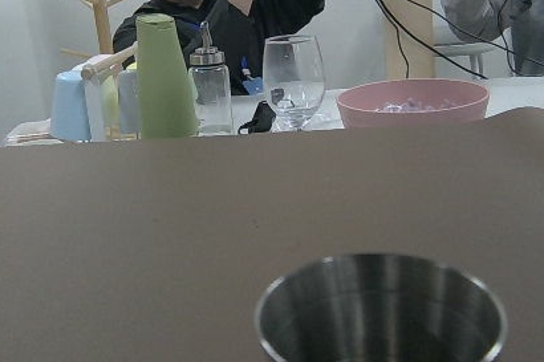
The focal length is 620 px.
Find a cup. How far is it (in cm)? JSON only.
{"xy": [374, 338], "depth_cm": 13.7}
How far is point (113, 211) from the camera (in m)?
0.498
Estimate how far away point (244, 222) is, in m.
0.452
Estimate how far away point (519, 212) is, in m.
0.422
